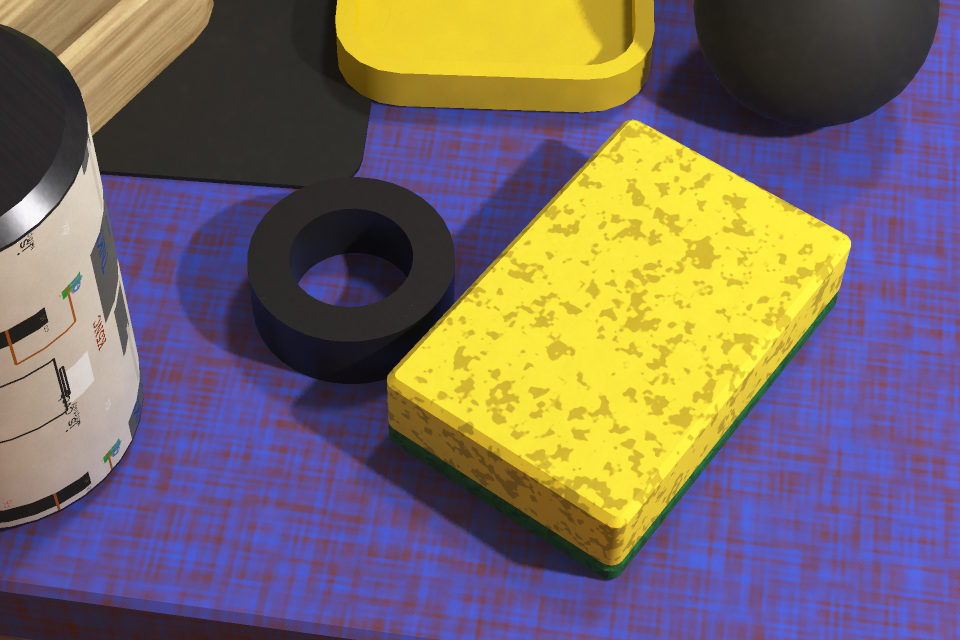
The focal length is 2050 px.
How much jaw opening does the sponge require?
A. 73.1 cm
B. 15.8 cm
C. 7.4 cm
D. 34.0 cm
C

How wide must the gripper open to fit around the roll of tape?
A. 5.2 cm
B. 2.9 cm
A

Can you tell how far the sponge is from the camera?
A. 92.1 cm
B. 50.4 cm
B

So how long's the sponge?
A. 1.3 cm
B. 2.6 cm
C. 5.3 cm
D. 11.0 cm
D

